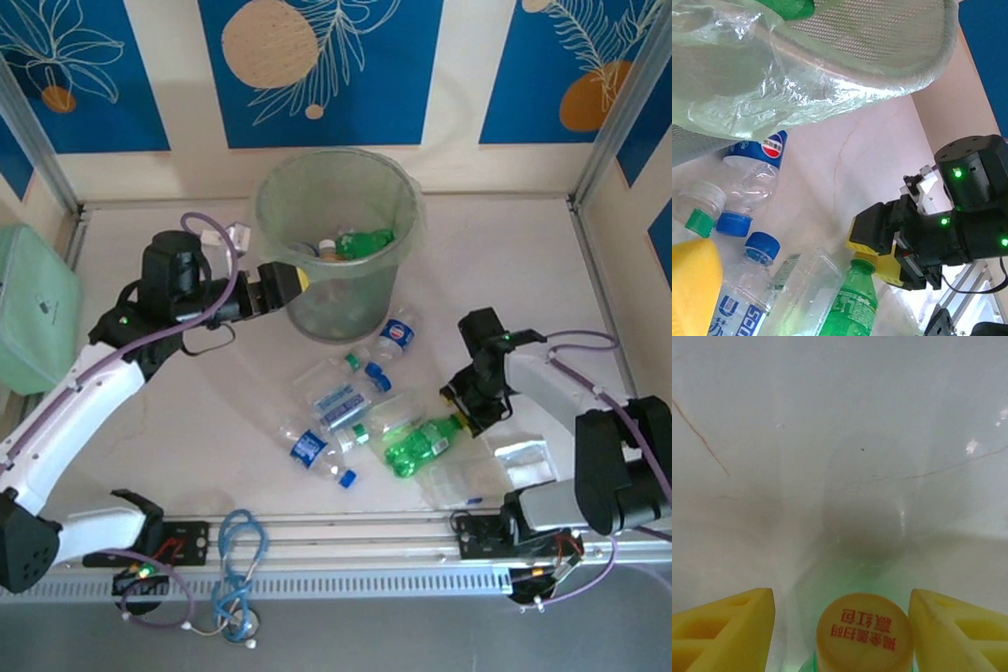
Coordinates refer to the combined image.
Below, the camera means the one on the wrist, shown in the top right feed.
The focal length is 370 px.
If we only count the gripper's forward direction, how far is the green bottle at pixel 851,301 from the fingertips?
roughly 20.3 centimeters

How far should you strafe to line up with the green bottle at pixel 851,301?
2.1 centimeters to the left

